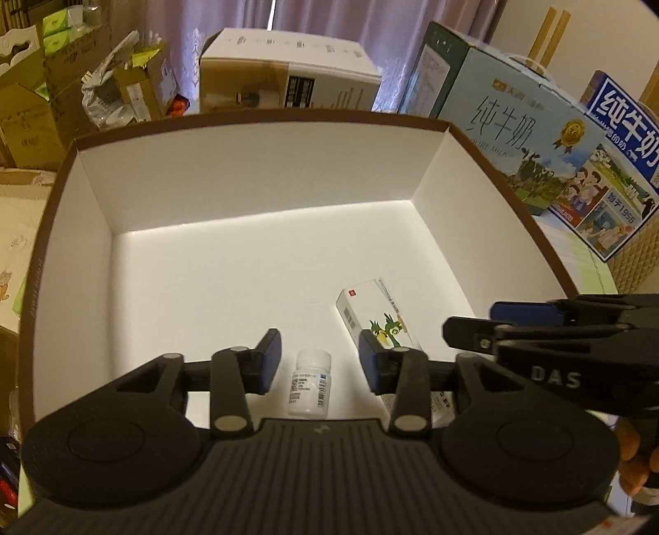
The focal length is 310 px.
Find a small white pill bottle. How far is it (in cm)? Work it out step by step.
Position in the image: (310, 383)
Edge pixels: (291, 381), (331, 386)
Size in the image = √((331 - 291)² + (386 - 381)²) = 40 px
Real size ≈ 2.8 cm
Depth = focal length × real size / size in the image = 310 × 2.8 / 40 = 21.7 cm
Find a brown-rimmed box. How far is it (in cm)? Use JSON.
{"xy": [264, 177], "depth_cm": 26.2}
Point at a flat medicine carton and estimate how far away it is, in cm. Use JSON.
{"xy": [377, 319], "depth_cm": 23.2}
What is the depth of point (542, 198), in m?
0.387
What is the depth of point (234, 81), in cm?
25.2
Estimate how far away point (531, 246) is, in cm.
21.1
